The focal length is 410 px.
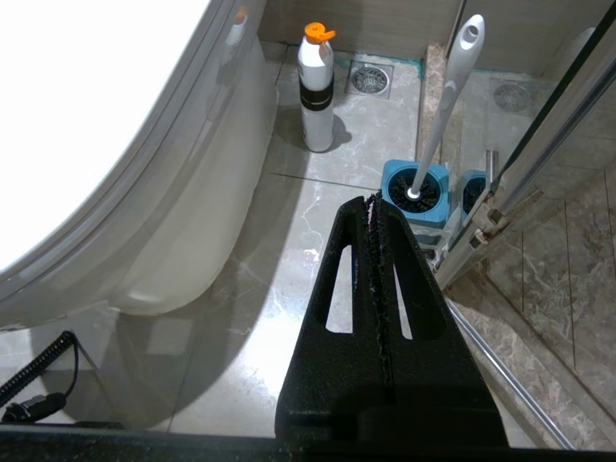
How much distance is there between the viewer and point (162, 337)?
0.69 m

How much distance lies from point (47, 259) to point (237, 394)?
15.74 inches

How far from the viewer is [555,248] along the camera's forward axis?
70.7cm

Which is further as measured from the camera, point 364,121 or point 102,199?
point 364,121

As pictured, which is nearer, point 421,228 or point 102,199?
point 102,199

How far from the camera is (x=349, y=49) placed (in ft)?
3.11

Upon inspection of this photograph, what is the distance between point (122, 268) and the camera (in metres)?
0.43

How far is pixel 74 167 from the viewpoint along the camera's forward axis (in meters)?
0.34

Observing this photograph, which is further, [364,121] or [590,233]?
[364,121]

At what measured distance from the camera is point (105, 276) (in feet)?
1.35

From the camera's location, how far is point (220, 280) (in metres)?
0.72

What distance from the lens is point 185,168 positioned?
0.43 m

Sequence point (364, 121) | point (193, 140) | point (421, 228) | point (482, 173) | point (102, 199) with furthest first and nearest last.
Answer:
point (364, 121) → point (421, 228) → point (482, 173) → point (193, 140) → point (102, 199)

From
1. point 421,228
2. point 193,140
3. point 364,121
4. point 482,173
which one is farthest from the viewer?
point 364,121

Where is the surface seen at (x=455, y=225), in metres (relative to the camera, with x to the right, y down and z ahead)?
(0.203, -0.008, 0.574)

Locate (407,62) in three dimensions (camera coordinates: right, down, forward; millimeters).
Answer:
(223, -384, 942)

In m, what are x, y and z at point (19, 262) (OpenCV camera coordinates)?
(-0.212, 0.023, 0.313)

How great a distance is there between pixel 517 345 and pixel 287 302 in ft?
1.20

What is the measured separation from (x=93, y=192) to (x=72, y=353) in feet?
1.57

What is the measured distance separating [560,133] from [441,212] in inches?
12.04

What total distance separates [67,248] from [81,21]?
21.8 centimetres

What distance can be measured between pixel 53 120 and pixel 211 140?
160 millimetres

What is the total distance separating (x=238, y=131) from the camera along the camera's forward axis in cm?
69.9
